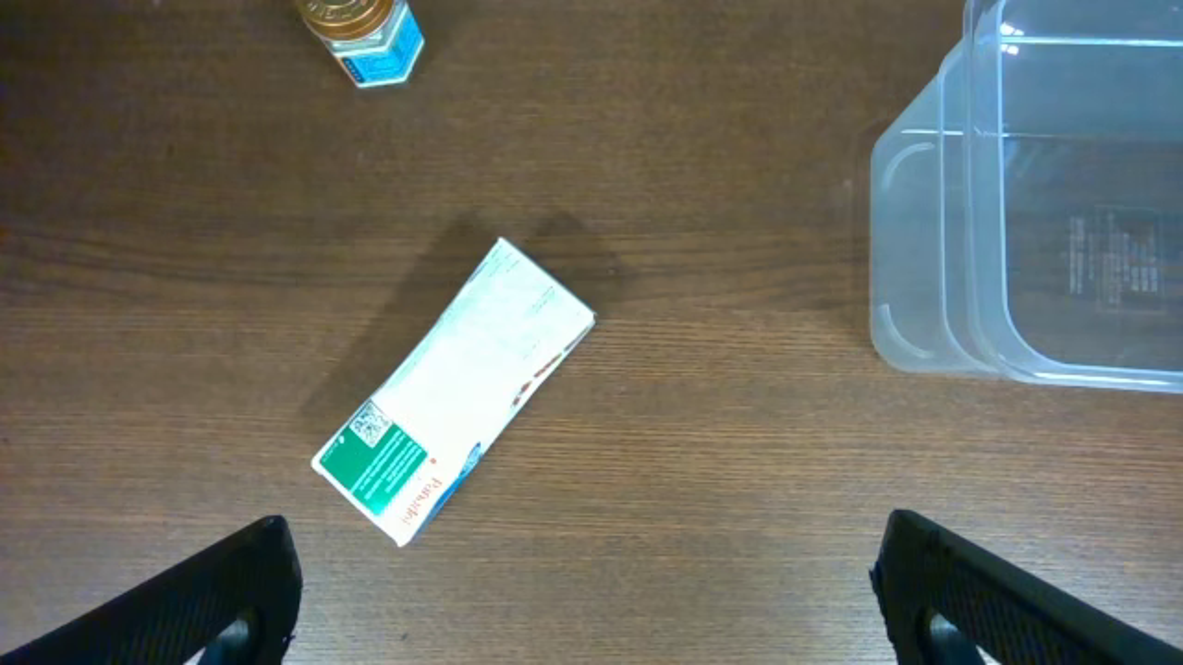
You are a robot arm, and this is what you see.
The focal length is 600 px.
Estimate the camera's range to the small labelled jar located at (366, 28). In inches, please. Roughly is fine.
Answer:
The small labelled jar located at (366, 28) sits about 10 inches away.
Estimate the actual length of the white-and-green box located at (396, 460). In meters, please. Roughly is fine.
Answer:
Around 0.12 meters long.
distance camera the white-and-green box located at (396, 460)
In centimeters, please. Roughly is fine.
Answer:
The camera is 23 centimeters from the white-and-green box located at (396, 460).
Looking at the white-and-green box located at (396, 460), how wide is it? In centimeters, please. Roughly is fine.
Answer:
5 centimeters or so.
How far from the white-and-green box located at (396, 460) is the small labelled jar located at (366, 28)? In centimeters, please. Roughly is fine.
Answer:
Best guess: 18 centimeters.
